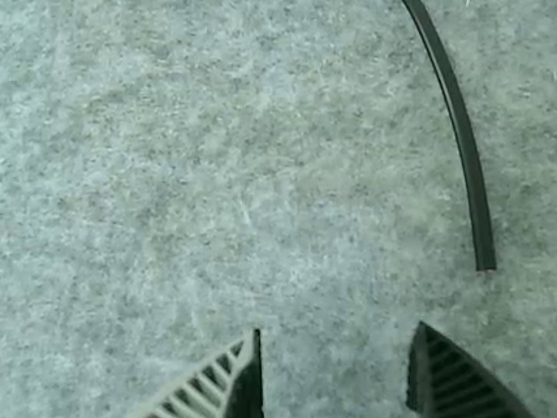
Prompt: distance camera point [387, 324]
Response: Depth: 0.158 m.

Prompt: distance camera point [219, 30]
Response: Depth: 0.203 m.

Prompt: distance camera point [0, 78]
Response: Depth: 0.207 m.

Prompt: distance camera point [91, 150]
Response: Depth: 0.191 m.

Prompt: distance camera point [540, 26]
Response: Depth: 0.188 m.

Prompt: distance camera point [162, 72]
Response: Depth: 0.199 m.

